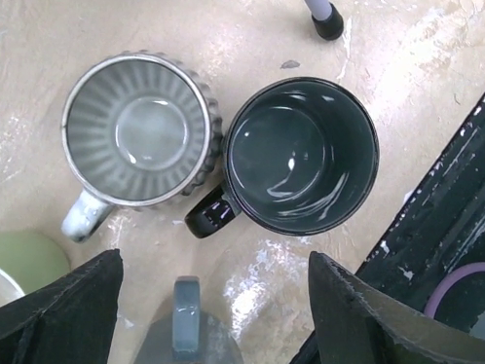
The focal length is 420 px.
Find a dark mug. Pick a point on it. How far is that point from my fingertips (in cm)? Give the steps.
Where the fingertips would meet: at (214, 261), depth ~ 14.8 cm
Dark mug: at (301, 137), depth ~ 31.5 cm
Ahead = object depth - fingertip depth = 31.5 - 14.8 = 16.7 cm
Right of the fingertips ~ 5.6 cm
Down from the fingertips ~ -6.5 cm
Distance = sqrt(ahead**2 + right**2 + down**2) = sqrt(16.7**2 + 5.6**2 + (-6.5)**2) = 18.8 cm
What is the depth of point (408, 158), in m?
0.333
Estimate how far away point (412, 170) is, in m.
0.334
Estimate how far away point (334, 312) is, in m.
0.109
